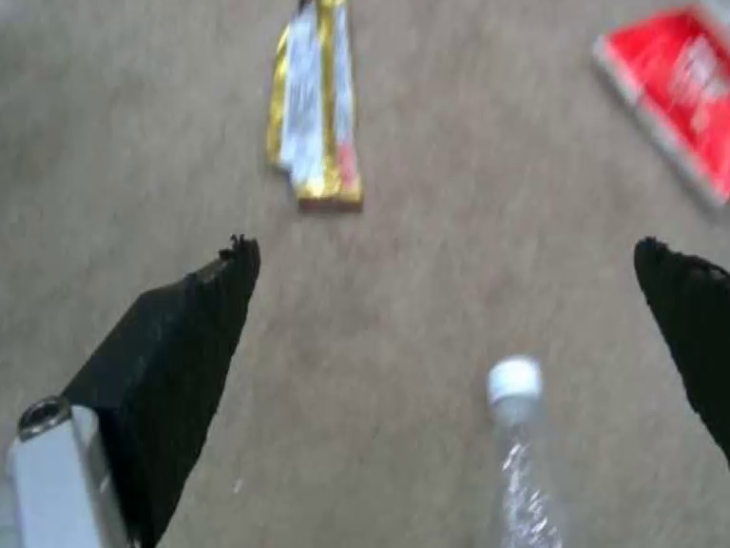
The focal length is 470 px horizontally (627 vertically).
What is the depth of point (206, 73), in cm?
41.2
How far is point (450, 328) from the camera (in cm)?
32.0
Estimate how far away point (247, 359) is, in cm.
29.5
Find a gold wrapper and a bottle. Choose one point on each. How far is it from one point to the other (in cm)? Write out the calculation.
Gold wrapper: pixel (316, 92), depth ≈ 38.9 cm
Bottle: pixel (523, 462), depth ≈ 28.2 cm
Difference in the image plane ≈ 24.6 cm
Depth difference = 38.9 - 28.2 = 10.7 cm
Distance = sqrt(difference in the image plane^2 + depth difference^2) = sqrt(24.6^2 + 10.7^2) = 26.8 cm
